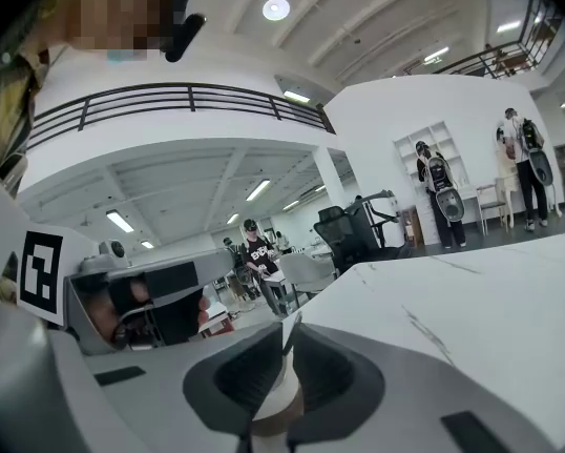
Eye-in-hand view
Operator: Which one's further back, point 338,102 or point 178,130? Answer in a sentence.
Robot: Of point 338,102 and point 178,130, the one farther from the camera is point 338,102.
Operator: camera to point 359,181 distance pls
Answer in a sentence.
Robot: Looking through the camera, point 359,181 is about 3.17 meters away.
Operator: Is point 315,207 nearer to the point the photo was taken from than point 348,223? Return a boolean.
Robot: false
